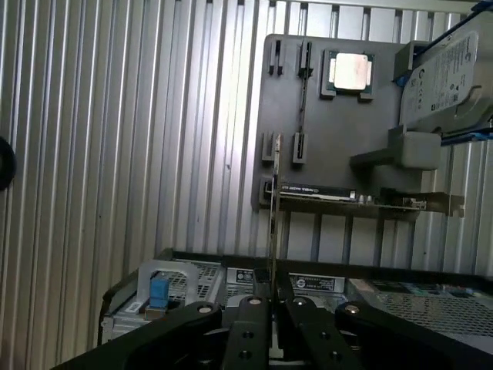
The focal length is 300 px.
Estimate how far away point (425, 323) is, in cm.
25.4
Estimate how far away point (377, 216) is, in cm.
38.0
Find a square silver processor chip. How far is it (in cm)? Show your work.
Pixel: (350, 73)
Edge pixels: (329, 70), (371, 73)
Size in pixels = √((371 − 329)² + (73 − 70)²) = 42 px
Real size ≈ 4.9 cm
Depth = focal length × real size / size in pixels = 300 × 4.9 / 42 = 35.0 cm
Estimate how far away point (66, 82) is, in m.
0.39
